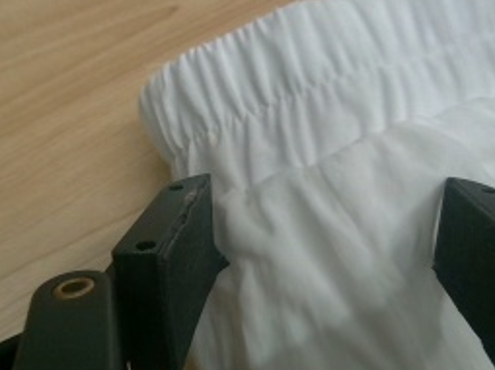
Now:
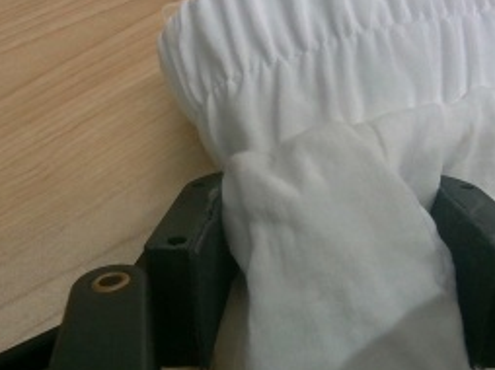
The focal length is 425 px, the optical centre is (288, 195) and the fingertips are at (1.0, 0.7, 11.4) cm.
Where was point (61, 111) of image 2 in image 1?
[37, 125]
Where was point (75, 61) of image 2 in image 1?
[49, 83]
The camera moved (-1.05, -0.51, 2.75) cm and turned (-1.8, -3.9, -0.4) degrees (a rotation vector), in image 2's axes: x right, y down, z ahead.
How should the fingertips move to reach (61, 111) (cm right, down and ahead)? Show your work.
Same point in image 1: (37, 125)
Lens distortion: small, but the point shifts too little to triangulate reliably
Depth by eye ≈ 12.2 cm
Right of the camera = (x − centre x) × depth ÷ focal length = (61 − 288) × 12.2 ÷ 425 = -6.5 cm
Down from the camera = (y − centre y) × depth ÷ focal length = (111 − 195) × 12.2 ÷ 425 = -2.4 cm
Offset = (right, down, depth) − fingertips = (-6.5, -2.4, 12.2) − (1.0, 0.7, 11.4) = (-7.5, -3.1, 0.8) cm
Between the fingers? no
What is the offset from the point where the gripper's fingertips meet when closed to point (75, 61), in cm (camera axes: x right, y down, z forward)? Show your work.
Same point in image 1: (49, 83)
Lens distortion: small, but the point shifts too little to triangulate reliably
Depth by eye ≈ 12.9 cm
Right of the camera = (x − centre x) × depth ÷ focal length = (75 − 288) × 12.9 ÷ 425 = -6.5 cm
Down from the camera = (y − centre y) × depth ÷ focal length = (61 − 195) × 12.9 ÷ 425 = -4.1 cm
Offset = (right, down, depth) − fingertips = (-6.5, -4.1, 12.9) − (1.0, 0.7, 11.4) = (-7.5, -4.8, 1.5) cm
Between the fingers? no
